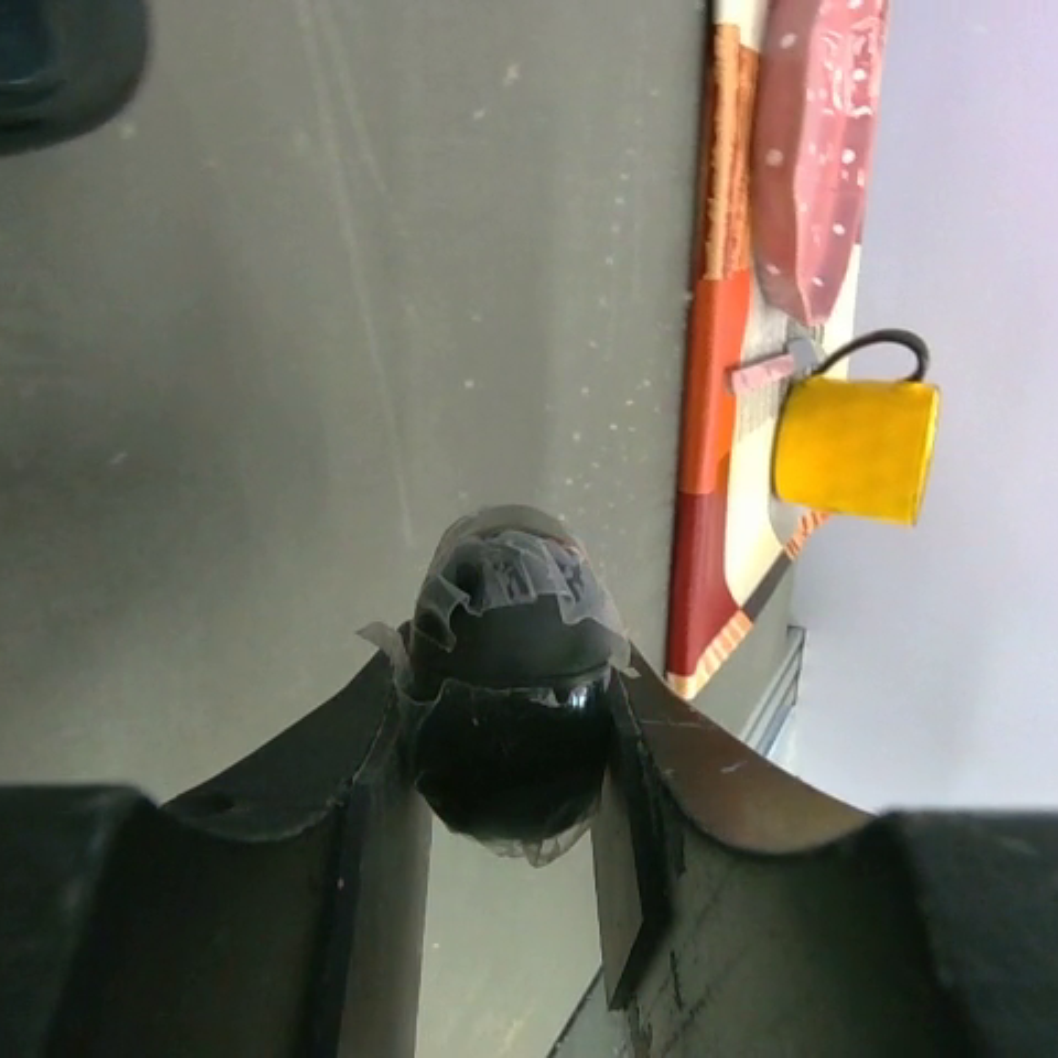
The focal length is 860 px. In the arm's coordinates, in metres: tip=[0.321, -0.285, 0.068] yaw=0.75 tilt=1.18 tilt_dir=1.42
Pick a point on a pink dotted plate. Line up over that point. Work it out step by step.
Pink dotted plate: at (794, 144)
Going straight down, the gripper lands at: (275, 594)
Gap right in the picture ≈ 0.301 m
Gap up in the picture ≈ 0.124 m
Picture right, in the arm's axes = (cos(yaw), sin(yaw)) = (cos(0.75), sin(0.75)) = (0.732, 0.682)
Picture up, in the arm's axes = (-sin(yaw), cos(yaw)) = (-0.682, 0.732)
Move = gap right × picture right + gap up × picture up = 0.301 × (0.732, 0.682) + 0.124 × (-0.682, 0.732) = (0.136, 0.296) m
Target = tip + move = (0.321, -0.285) + (0.136, 0.296) = (0.457, 0.011) m
Distance to move = √(0.136² + 0.296²) = 0.326 m
Lined up before moving (within 0.02 m)? 0.326 ≥ 0.02, so no
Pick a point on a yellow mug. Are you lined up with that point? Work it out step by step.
Yellow mug: at (854, 446)
Going straight down, the gripper lands at: (275, 594)
Gap right in the picture ≈ 0.427 m
Gap up in the picture ≈ -0.029 m, after correcting for the viewing angle (in raw pixels, the point is above the landing spot)
Picture right, in the arm's axes = (cos(yaw), sin(yaw)) = (cos(0.75), sin(0.75)) = (0.732, 0.682)
Picture up, in the arm's axes = (-sin(yaw), cos(yaw)) = (-0.682, 0.732)
Move = gap right × picture right + gap up × picture up = 0.427 × (0.732, 0.682) + (-0.029) × (-0.682, 0.732) = (0.332, 0.270) m
Target = tip + move = (0.321, -0.285) + (0.332, 0.270) = (0.653, -0.015) m
Distance to move = √(0.332² + 0.270²) = 0.428 m
Lined up (within 0.02 m)? 0.428 ≥ 0.02, so no
